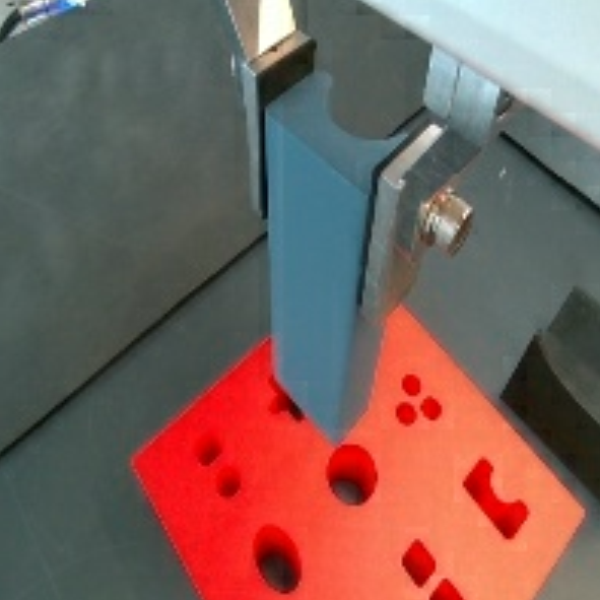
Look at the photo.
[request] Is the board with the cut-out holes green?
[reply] No, it's red.
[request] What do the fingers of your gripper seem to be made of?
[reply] They seem to be made of metal, with darker pads on the gripping faces.
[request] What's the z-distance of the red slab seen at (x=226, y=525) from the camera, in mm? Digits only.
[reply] 311
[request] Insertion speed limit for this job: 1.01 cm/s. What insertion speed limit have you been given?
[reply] 1.01 cm/s
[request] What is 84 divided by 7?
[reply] 12
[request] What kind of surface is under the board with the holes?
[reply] It is on a flat, dark grey surface.
